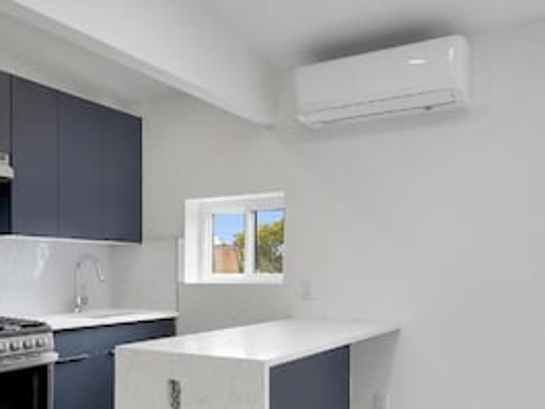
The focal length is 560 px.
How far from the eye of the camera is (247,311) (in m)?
3.57

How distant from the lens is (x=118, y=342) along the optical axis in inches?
133

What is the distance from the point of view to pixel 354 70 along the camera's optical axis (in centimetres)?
299

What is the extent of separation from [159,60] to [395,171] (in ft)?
4.48

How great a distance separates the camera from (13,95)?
3.29 meters

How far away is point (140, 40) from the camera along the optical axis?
2.51 meters

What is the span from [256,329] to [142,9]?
4.97 ft

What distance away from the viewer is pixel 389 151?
3146 millimetres

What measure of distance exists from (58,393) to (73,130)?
1617 mm

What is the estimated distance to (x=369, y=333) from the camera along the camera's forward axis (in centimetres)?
261

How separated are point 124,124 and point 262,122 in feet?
3.65

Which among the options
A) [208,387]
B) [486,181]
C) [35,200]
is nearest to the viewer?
[208,387]

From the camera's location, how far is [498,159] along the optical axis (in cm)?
285

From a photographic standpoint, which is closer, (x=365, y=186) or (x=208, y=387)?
(x=208, y=387)

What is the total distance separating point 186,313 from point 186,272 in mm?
286

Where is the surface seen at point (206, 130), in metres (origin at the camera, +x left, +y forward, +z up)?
(0.43, 3.88, 0.47)

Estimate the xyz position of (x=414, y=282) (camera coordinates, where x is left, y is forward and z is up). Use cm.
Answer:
(-78, 299, -44)

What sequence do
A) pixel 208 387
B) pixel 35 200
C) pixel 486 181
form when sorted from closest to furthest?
1. pixel 208 387
2. pixel 486 181
3. pixel 35 200

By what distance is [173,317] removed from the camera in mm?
3777

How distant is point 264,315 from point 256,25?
1.69m

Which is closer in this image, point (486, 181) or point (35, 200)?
point (486, 181)

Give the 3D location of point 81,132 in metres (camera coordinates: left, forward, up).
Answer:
(1.20, 3.71, 0.43)

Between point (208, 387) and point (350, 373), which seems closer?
point (208, 387)
